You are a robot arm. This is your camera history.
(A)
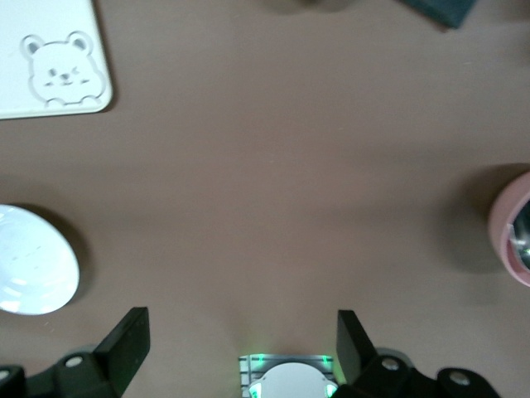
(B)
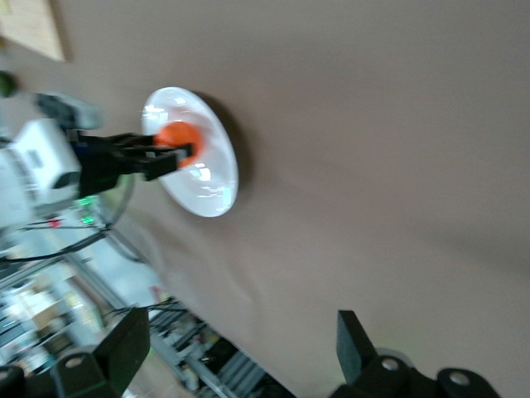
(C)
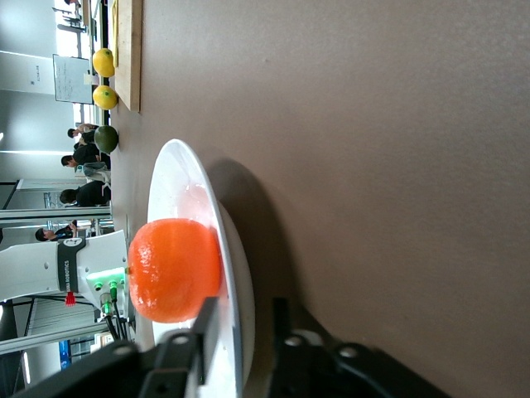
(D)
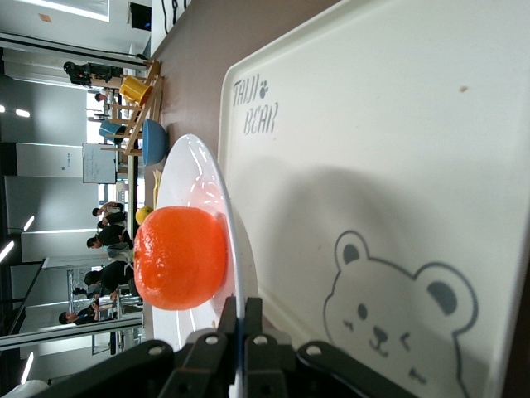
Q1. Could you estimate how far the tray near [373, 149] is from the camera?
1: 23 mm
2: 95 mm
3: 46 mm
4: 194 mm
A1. 4

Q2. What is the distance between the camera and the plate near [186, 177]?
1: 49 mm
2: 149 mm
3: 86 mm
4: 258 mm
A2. 4

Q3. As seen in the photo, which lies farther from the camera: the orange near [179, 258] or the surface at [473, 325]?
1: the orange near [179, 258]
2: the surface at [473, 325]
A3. 1

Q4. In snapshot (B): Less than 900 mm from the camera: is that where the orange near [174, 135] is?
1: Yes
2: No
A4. 1

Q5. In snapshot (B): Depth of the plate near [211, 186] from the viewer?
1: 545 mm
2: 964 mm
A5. 1

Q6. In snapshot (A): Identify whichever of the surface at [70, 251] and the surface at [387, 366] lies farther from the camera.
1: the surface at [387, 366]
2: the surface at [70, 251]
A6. 2

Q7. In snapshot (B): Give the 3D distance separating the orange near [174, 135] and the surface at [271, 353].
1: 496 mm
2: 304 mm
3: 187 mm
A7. 1

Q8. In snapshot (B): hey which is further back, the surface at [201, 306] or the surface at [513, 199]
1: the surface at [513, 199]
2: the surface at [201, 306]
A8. 2

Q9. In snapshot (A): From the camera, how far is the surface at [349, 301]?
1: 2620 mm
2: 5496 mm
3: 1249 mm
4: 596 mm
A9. 4

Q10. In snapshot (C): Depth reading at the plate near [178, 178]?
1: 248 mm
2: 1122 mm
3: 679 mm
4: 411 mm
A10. 1

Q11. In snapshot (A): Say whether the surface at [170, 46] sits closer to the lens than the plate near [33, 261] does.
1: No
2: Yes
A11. 2

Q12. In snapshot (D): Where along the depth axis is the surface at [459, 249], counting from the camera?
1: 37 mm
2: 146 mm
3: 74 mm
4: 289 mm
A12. 2

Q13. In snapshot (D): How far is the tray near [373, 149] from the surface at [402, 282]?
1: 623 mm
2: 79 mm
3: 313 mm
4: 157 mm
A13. 2

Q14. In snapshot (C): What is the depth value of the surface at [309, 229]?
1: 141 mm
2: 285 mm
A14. 1

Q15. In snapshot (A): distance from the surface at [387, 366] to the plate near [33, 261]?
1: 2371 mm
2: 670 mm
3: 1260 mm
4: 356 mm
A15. 2

